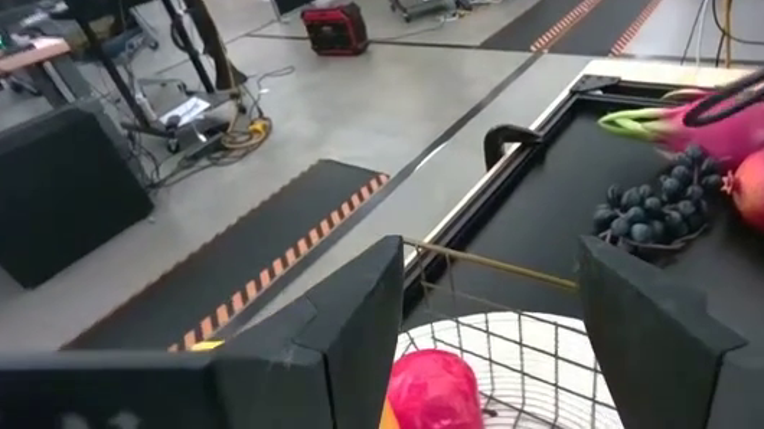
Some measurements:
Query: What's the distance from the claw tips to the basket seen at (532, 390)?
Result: 29 cm
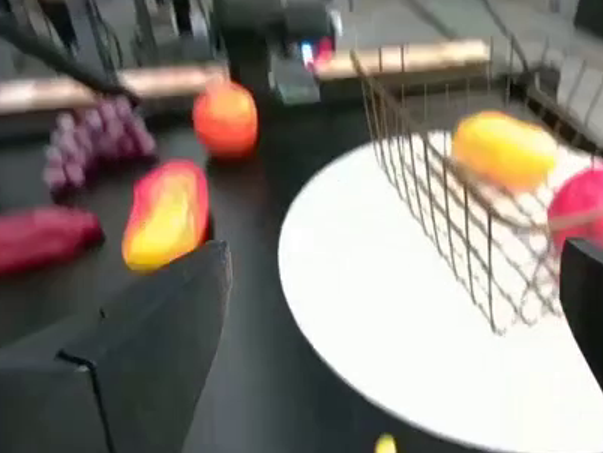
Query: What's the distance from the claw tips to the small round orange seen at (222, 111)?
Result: 44 cm
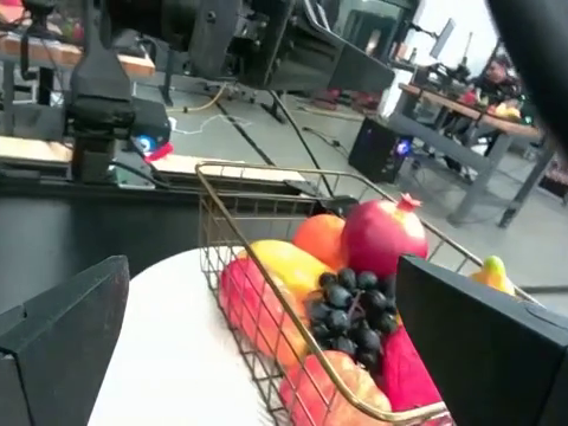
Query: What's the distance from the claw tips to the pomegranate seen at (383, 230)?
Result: 26 cm
